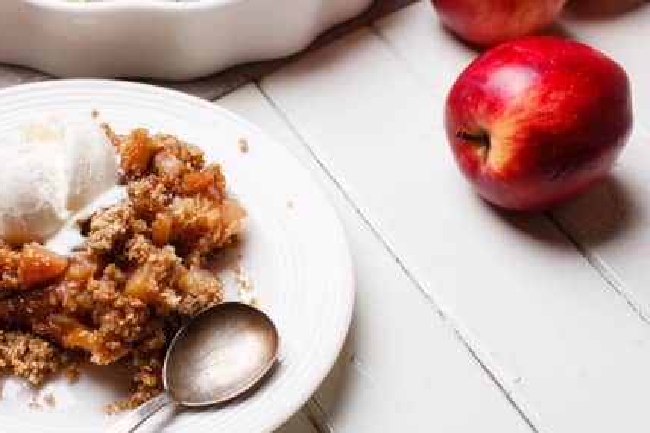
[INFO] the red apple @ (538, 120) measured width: 71 millimeters.
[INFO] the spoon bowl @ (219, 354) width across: 34 millimeters.
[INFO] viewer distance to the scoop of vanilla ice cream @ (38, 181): 557 millimeters.
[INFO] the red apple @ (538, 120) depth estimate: 595 millimeters.
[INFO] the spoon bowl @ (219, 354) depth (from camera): 545 millimeters.
